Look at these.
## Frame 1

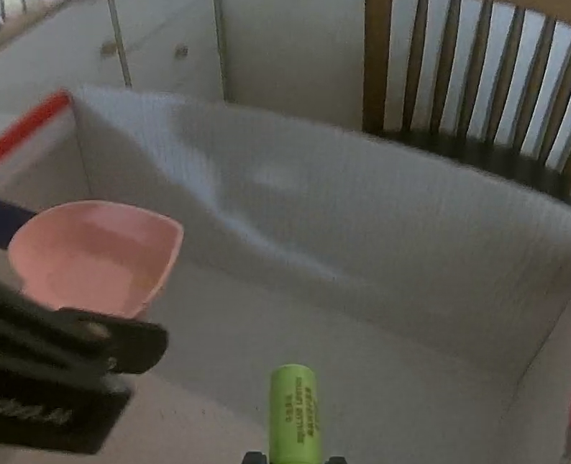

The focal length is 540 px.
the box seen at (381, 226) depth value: 24.2 cm
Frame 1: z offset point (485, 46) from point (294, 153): 61.0 cm
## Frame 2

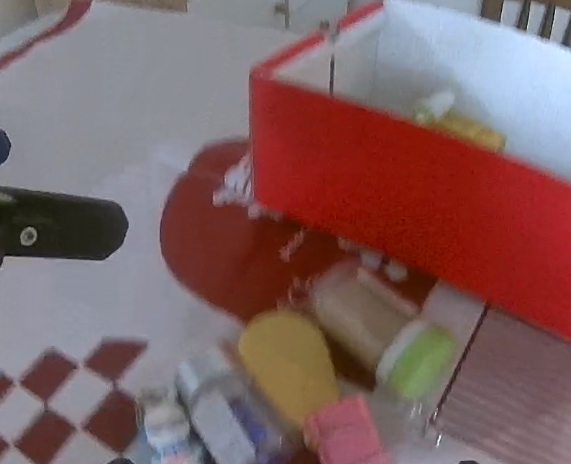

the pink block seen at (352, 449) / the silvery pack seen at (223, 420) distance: 6.4 cm
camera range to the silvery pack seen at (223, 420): 23.7 cm
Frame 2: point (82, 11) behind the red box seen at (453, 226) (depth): 42.9 cm
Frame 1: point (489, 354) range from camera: 25.3 cm
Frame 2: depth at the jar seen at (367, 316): 28.0 cm
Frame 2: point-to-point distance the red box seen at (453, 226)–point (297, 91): 11.6 cm
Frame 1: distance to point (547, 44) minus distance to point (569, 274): 59.4 cm
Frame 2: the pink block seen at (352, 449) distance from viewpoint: 23.7 cm
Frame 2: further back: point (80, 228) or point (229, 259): Point (229, 259)
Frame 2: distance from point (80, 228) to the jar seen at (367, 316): 17.2 cm
